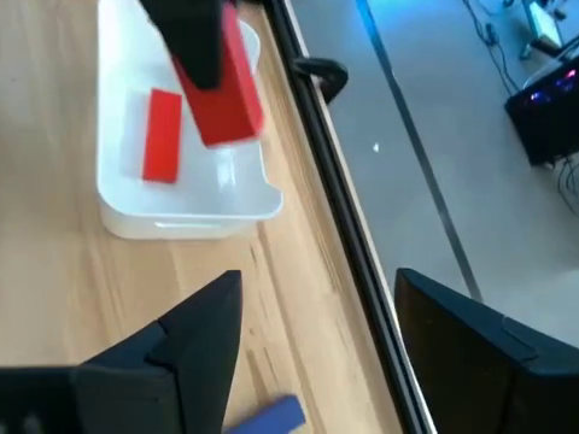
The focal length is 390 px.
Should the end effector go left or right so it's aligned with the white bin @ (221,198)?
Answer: I'm going with left.
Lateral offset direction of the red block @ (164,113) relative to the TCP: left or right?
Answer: It's left for the red block @ (164,113).
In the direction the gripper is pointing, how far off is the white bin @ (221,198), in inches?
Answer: 10.7 in or so.
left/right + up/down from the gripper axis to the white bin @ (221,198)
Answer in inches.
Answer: The gripper should go 3.0 in left and 2.4 in down.
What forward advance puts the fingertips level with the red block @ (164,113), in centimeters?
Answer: Around 28.3 cm forward.
